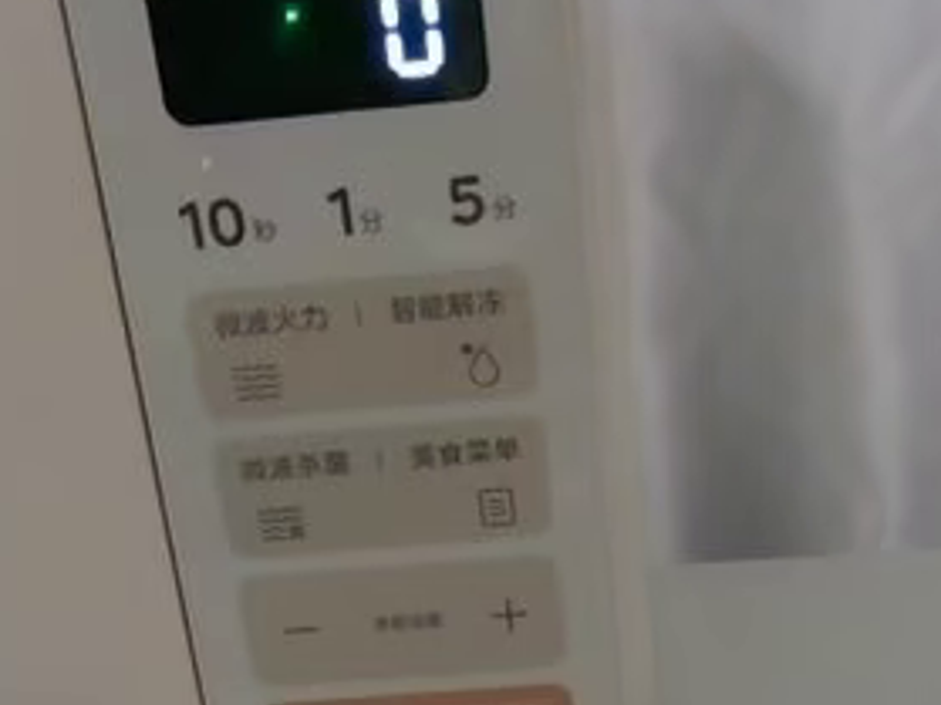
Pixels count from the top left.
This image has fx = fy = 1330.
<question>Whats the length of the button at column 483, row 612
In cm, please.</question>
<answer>Judging from the image, the button at column 483, row 612 is about 5.7 centimetres long.</answer>
